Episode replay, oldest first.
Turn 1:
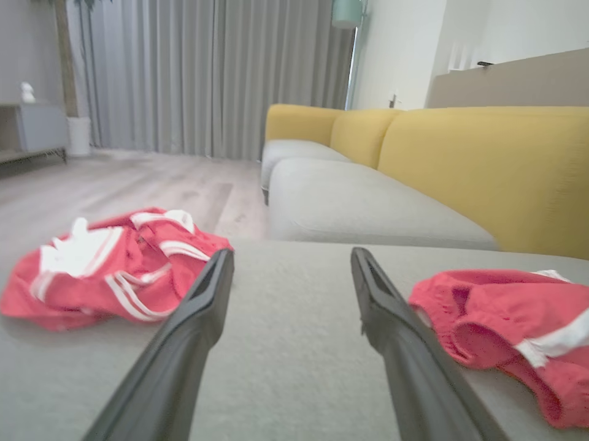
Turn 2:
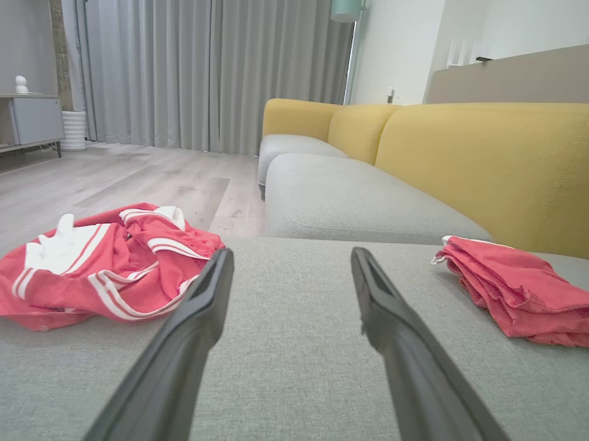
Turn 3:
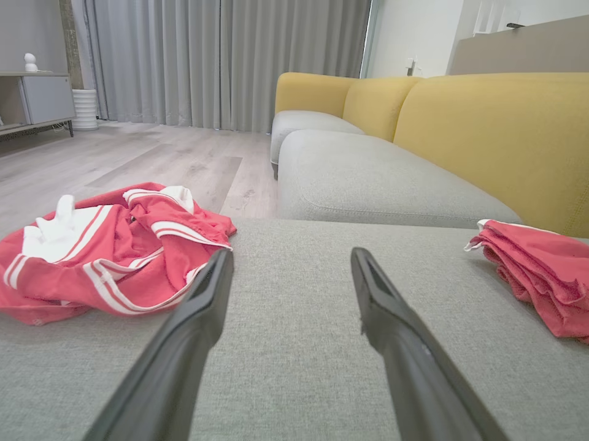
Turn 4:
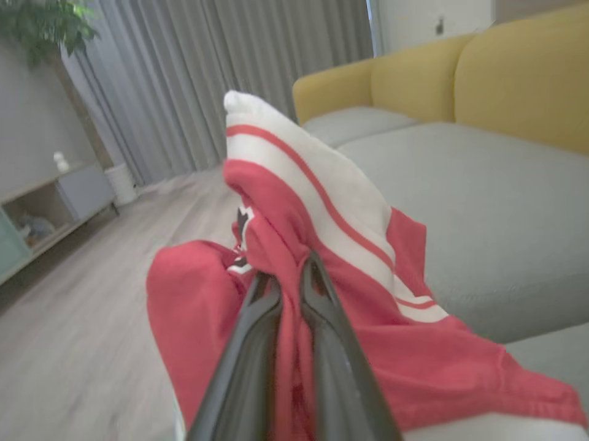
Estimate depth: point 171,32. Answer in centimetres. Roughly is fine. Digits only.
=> 296
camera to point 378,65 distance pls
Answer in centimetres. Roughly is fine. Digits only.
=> 223
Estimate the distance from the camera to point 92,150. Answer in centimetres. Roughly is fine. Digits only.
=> 286
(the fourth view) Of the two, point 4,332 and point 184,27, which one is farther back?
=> point 184,27
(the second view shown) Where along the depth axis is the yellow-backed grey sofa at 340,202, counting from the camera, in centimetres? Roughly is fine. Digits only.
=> 79
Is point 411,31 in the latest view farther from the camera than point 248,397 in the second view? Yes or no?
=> yes
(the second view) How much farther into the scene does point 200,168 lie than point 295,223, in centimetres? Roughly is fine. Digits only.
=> 197
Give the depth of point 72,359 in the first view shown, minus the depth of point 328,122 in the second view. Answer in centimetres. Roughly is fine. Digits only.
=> -259
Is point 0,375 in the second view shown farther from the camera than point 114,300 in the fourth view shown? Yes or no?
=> no
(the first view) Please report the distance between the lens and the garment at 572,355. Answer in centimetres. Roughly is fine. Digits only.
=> 24
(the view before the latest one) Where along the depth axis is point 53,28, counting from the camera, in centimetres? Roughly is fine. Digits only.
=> 257
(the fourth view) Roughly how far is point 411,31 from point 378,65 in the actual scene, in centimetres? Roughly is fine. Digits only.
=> 35
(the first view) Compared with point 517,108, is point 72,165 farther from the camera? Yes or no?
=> yes
